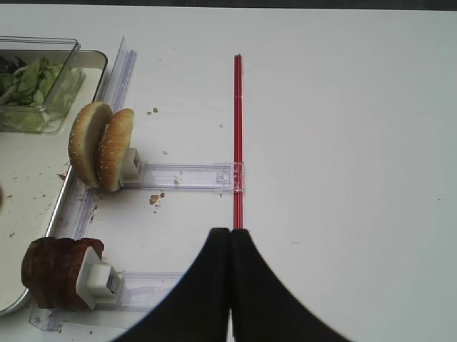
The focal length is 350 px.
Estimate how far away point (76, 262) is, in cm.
27.9
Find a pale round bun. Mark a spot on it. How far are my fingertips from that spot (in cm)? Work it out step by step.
Where the fingertips would meet: at (229, 231), depth ≈ 12.2 cm
Pale round bun: at (94, 117), depth ≈ 34.3 cm
Ahead = object depth − fingertip depth = 34.3 − 12.2 = 22.1 cm
Right of the fingertips ≈ -13.3 cm
Down from the fingertips ≈ -6.7 cm
Distance = √(ahead² + right² + down²) = √(22.1² + (-13.3)² + (-6.7)²) = 26.6 cm
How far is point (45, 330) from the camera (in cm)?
30.5
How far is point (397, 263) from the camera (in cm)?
34.9
